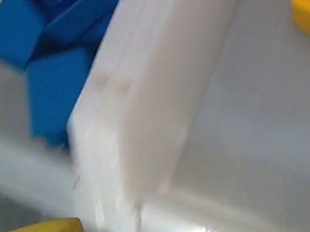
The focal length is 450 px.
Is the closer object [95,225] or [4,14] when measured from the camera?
[95,225]

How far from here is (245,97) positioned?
22.7cm

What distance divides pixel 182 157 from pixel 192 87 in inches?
1.49

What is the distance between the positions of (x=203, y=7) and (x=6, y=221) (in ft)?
0.513

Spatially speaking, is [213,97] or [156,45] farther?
[213,97]

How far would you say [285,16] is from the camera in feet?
0.753

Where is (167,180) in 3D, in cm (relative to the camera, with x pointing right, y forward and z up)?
(0.7, 22.6, -3.1)

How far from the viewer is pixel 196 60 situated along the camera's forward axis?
210mm

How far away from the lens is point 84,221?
0.203 metres

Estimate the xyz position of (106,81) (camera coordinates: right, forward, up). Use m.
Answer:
(-0.017, 0.167, 0.013)

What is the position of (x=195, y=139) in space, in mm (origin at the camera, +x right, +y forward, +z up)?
(21, 231, -12)

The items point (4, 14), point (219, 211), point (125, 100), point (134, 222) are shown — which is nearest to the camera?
point (125, 100)

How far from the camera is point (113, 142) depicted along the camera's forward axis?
16.5 cm

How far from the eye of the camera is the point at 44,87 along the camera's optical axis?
23.0 cm

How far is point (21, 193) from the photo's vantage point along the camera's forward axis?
22.2 centimetres

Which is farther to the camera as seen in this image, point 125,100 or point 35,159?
point 35,159

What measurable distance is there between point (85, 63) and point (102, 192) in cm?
7.1

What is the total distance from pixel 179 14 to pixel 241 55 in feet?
0.216

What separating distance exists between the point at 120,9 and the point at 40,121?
3.12 inches

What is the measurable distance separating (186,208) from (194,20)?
80 millimetres

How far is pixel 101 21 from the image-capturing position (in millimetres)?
223

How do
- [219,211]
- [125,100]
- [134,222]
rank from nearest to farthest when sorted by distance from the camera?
[125,100] < [134,222] < [219,211]

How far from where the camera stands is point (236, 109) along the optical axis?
0.227 m
